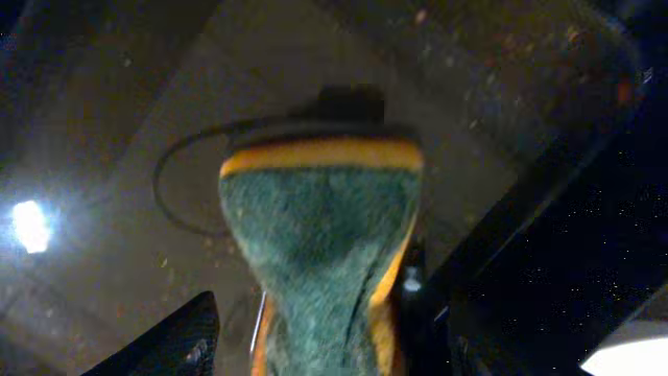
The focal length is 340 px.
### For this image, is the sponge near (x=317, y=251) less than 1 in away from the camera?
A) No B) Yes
A

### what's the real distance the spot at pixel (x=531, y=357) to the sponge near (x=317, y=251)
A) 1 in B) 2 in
B

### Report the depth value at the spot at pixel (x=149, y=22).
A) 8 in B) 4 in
B

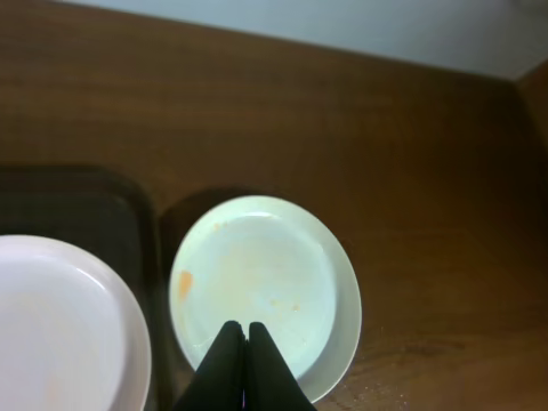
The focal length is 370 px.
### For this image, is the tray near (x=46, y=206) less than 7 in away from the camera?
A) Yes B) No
B

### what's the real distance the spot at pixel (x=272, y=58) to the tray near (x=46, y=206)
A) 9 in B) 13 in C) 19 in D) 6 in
B

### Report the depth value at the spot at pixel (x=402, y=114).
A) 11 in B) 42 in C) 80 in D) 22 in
D

